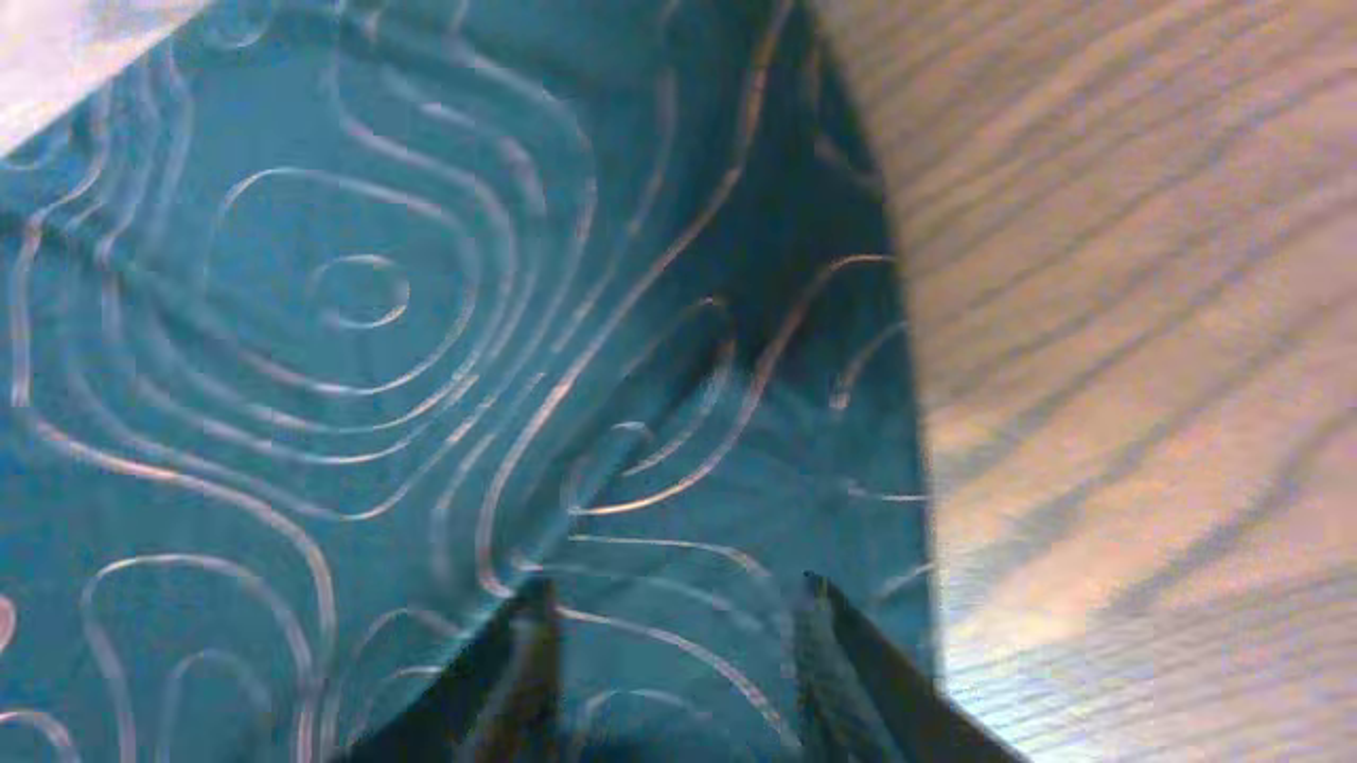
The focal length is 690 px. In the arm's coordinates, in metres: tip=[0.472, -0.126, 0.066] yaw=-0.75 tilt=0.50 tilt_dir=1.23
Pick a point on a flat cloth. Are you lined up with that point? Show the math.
Flat cloth: pixel (425, 318)
Where the gripper would land: (738, 528)
Offset right in the image ~ -0.085 m
Offset up in the image ~ 0.053 m
Image right, in the arm's axes = (cos(yaw), sin(yaw)) = (cos(-0.75), sin(-0.75)) = (0.732, -0.682)
Image up, in the arm's axes = (-sin(yaw), cos(yaw)) = (0.682, 0.732)
Move = offset right * image right + offset up * image up = -0.085 * (0.732, -0.682) + 0.053 * (0.682, 0.732) = (-0.026, 0.097) m
Target = tip + move = (0.472, -0.126) + (-0.026, 0.097) = (0.446, -0.029) m
Distance to move = sqrt((-0.026)**2 + 0.097**2) = 0.100 m
Lined up (within 0.02 m)? 0.100 >= 0.02, so no
